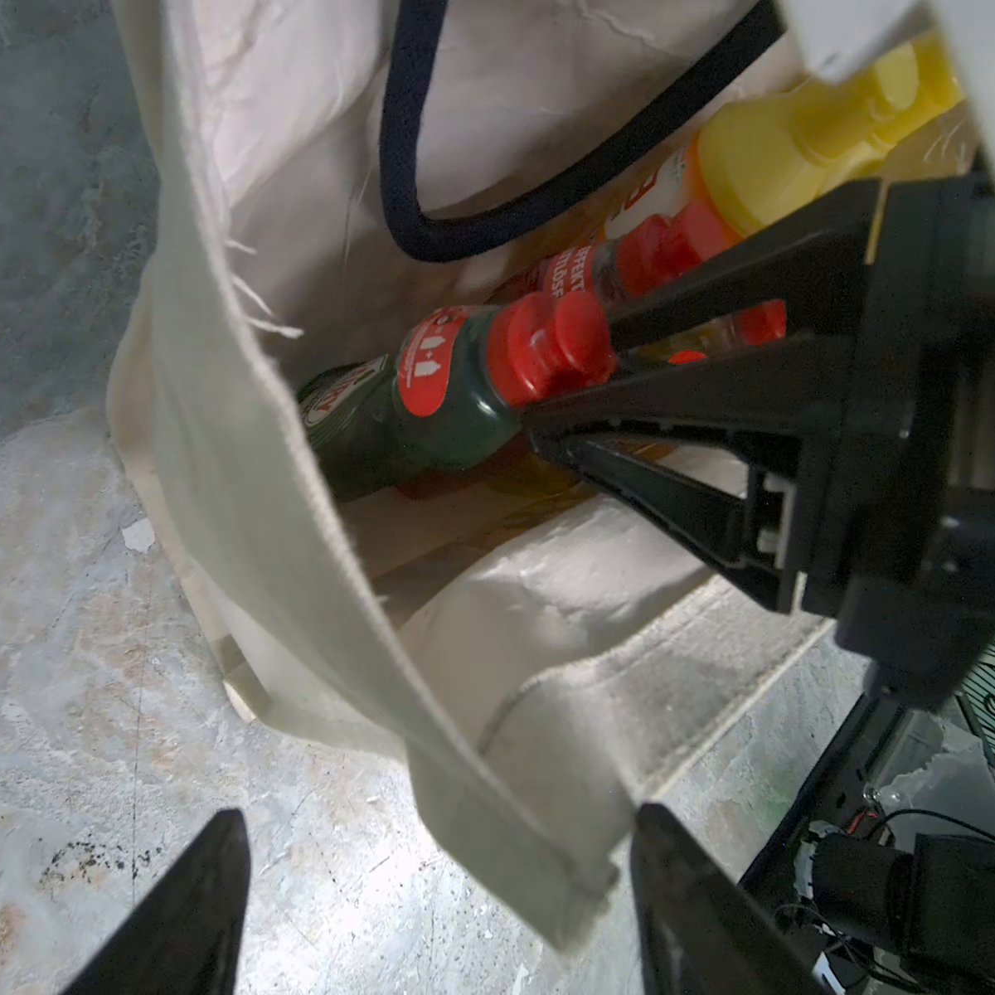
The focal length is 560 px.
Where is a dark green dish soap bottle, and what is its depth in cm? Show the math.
Location: (407, 412)
Endpoints: (423, 320), (494, 451)
Size in pixels = √((494 − 423)² + (451 − 320)²) = 149 px
Physical size ≈ 4.9 cm
Distance from the camera = focal length × physical size / size in pixels = 560 × 4.9 / 149 = 18.4 cm
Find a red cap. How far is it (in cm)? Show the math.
Location: (551, 354)
Endpoints: (487, 361), (608, 326)
Size in pixels = √((608 − 487)² + (361 − 326)²) = 126 px
Physical size ≈ 3.5 cm
Distance from the camera = focal length × physical size / size in pixels = 560 × 3.5 / 126 = 15.6 cm
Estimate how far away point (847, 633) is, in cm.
11.8
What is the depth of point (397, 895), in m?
0.30
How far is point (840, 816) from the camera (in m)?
0.47
